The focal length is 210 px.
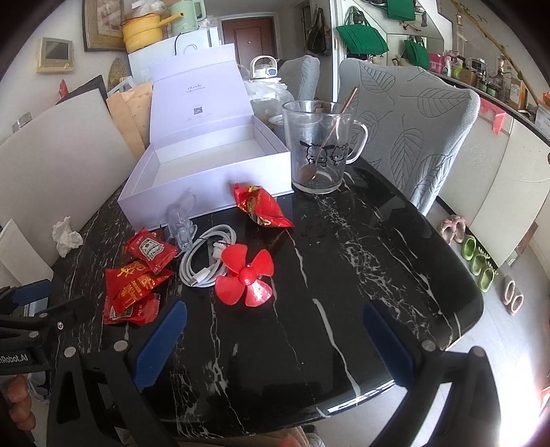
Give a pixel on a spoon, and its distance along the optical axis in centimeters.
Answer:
(307, 173), 24.4 centimeters

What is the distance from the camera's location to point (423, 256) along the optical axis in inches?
7.38

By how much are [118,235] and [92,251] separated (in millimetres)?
55

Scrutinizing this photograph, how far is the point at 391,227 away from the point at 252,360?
20.2 centimetres

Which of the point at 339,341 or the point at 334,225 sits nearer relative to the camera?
the point at 339,341

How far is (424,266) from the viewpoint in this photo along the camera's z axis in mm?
179

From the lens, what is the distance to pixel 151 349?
0.065 m

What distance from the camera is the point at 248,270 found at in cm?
16.3

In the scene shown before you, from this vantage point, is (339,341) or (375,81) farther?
(375,81)

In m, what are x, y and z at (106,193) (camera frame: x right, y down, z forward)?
(-0.342, -0.091, 0.326)

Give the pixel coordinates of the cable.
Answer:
(206, 258)

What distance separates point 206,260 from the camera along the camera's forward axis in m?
0.209

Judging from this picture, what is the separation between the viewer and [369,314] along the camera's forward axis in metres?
0.095

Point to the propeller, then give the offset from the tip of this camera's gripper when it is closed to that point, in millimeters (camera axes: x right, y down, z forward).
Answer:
(248, 277), offset (-21, -6, 33)

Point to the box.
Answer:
[206, 169]

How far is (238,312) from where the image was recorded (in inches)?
6.63

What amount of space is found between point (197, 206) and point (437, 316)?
0.289m

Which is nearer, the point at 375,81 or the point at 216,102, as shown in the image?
the point at 216,102

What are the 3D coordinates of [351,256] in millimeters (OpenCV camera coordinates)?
(76, 18, 198)

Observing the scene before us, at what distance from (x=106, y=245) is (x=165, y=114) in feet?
1.004

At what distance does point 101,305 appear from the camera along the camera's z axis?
172 mm
